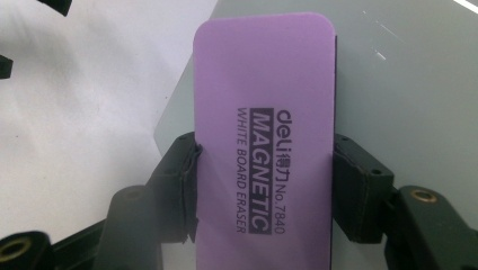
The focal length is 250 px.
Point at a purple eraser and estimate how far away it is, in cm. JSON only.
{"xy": [264, 56], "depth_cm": 8.4}
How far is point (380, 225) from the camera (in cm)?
7.1
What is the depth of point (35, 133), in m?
0.208
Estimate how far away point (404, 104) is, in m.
0.095
